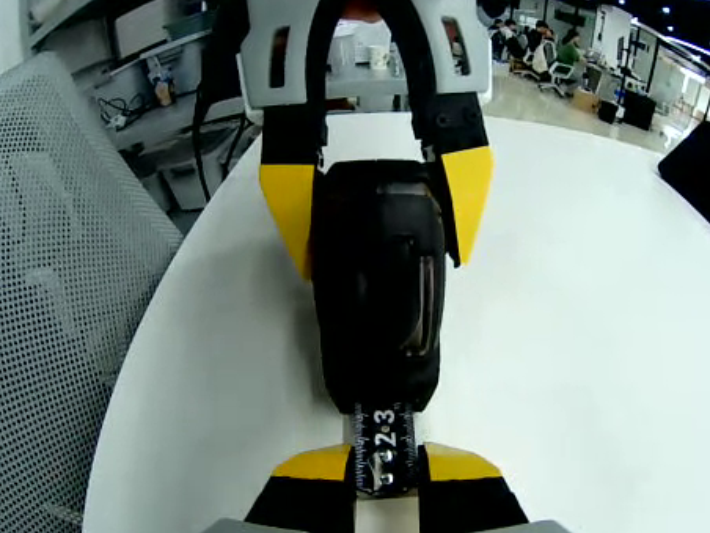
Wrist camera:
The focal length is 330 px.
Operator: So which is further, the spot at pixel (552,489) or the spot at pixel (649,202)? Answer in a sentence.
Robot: Comparing the spot at pixel (552,489) with the spot at pixel (649,202), the object at greater depth is the spot at pixel (649,202).
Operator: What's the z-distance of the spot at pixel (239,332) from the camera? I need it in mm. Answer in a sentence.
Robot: Looking through the camera, the spot at pixel (239,332) is about 170 mm away.
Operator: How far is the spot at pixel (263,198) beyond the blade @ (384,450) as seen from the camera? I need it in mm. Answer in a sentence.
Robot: The extra depth of the spot at pixel (263,198) over the blade @ (384,450) is 167 mm.
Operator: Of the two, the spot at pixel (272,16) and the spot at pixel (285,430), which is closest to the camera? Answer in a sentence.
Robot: When the spot at pixel (272,16) and the spot at pixel (285,430) are compared by distance to the camera, the closer is the spot at pixel (272,16).
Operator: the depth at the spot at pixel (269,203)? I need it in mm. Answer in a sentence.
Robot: The spot at pixel (269,203) sits 119 mm from the camera.
